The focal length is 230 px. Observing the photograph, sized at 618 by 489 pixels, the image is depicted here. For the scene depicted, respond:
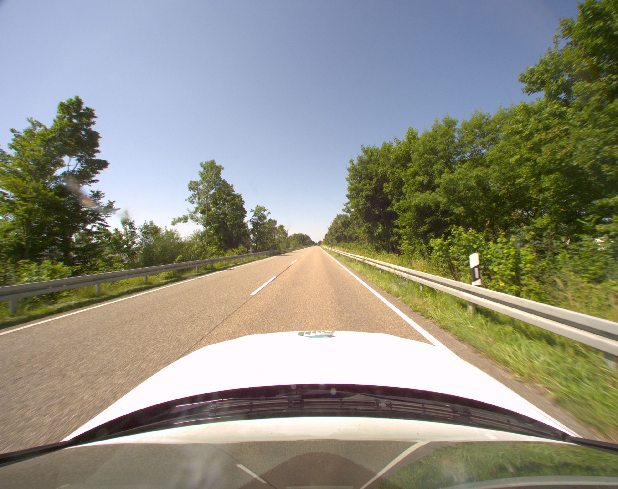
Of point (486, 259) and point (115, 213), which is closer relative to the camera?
point (486, 259)

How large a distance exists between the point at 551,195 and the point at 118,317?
46.5ft

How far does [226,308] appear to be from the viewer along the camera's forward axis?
5.65 metres

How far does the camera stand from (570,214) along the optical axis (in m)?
8.94

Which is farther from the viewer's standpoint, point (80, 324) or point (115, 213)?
point (115, 213)

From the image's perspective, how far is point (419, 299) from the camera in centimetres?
543

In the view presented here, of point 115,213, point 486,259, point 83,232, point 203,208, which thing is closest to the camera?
point 486,259

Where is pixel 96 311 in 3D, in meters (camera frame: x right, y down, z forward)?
(-5.36, 1.67, 5.72)

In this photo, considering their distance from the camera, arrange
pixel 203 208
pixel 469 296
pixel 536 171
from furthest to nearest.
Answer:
pixel 203 208 → pixel 536 171 → pixel 469 296

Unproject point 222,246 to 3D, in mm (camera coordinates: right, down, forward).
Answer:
(-14278, 468, 36201)

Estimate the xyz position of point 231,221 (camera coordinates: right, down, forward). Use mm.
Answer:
(-13880, -3595, 39128)

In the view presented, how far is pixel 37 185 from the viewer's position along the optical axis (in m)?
11.5

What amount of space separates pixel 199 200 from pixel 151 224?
13546 millimetres

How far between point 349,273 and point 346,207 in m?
17.2

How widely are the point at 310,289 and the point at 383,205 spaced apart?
1944 centimetres

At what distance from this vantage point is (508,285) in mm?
5818

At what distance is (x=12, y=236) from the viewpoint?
1150cm

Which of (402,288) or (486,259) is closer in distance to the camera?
(402,288)

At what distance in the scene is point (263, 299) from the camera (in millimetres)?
6507

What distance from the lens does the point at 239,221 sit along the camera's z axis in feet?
122

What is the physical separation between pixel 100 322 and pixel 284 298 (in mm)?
4045

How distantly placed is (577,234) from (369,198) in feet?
67.4

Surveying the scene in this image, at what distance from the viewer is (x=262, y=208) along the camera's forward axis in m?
51.7
